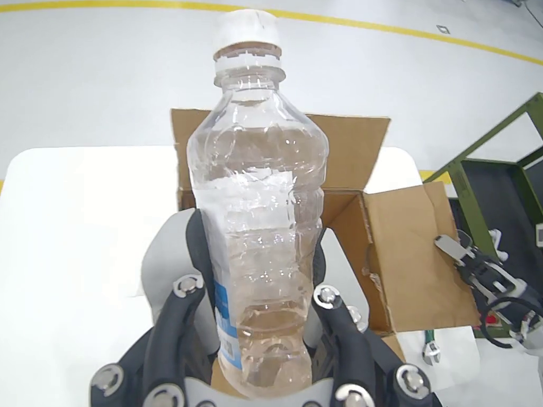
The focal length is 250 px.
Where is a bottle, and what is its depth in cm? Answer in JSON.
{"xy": [257, 156], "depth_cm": 10.4}
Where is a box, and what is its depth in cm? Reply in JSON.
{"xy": [412, 288], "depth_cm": 38.6}
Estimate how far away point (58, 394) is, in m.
0.397
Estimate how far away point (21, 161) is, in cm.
52.2
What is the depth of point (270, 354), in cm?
12.5
